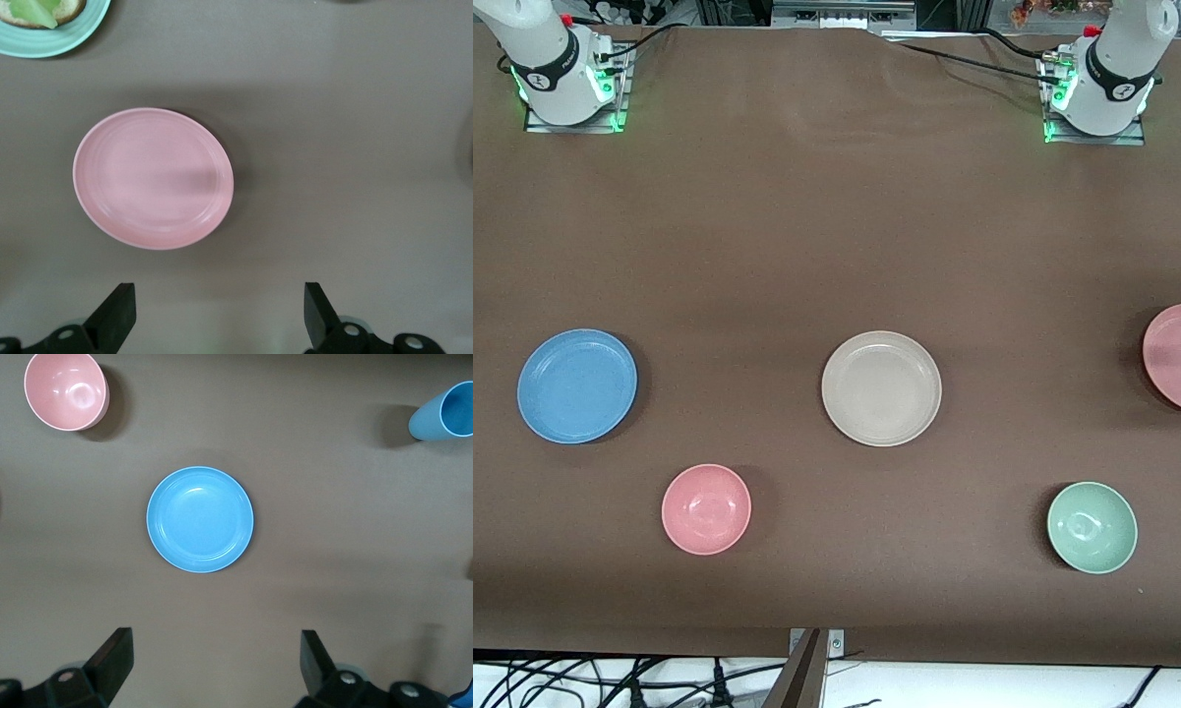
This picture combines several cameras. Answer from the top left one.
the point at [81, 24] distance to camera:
11.6 in
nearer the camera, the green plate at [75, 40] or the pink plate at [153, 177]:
The green plate
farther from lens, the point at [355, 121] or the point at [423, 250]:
The point at [423, 250]
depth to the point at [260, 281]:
18.9 in
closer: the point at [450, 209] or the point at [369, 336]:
The point at [369, 336]
